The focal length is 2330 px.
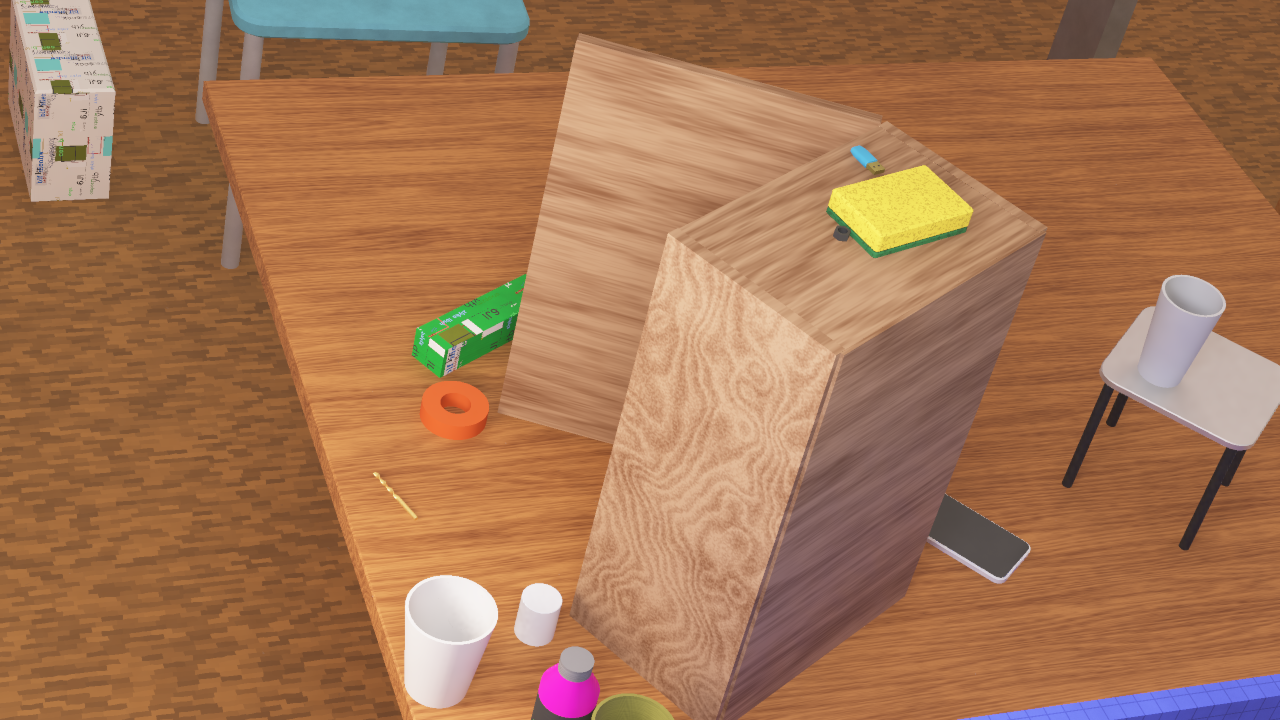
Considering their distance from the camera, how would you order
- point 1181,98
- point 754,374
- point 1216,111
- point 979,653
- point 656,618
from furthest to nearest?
point 1216,111, point 1181,98, point 979,653, point 656,618, point 754,374

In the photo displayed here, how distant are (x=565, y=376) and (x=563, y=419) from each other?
5.7cm

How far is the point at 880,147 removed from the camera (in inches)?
82.30

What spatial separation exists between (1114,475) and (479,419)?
0.703m

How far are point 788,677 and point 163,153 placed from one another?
1.954m

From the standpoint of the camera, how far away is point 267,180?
8.674 ft

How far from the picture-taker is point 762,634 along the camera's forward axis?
2.085 m

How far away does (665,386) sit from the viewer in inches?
78.94

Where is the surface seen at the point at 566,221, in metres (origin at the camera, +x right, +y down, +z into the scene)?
(-0.071, -0.134, 2.253)

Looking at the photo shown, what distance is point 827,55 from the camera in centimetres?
444.5

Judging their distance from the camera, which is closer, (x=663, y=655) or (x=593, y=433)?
(x=663, y=655)

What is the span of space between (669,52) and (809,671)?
228.7cm

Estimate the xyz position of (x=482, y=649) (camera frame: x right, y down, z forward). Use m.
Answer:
(-0.139, 0.256, 2.067)

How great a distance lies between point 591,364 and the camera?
2.357m

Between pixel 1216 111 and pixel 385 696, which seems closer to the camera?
pixel 385 696

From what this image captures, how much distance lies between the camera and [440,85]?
285.4 cm

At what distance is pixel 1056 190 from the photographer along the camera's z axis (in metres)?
2.947
